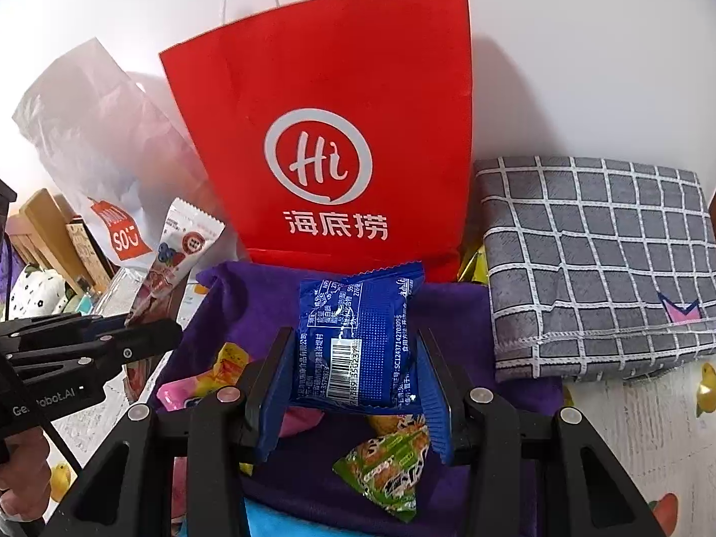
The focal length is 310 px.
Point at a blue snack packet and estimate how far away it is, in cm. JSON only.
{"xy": [355, 362], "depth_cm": 10.8}
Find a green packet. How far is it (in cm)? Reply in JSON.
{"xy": [383, 467], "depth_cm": 15.2}
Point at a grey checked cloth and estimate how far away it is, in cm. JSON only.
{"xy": [605, 271], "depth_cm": 22.1}
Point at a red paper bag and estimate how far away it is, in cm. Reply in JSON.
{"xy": [327, 114], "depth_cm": 19.4}
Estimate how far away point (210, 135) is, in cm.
22.2
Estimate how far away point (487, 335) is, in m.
0.248
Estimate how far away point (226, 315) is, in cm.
31.0
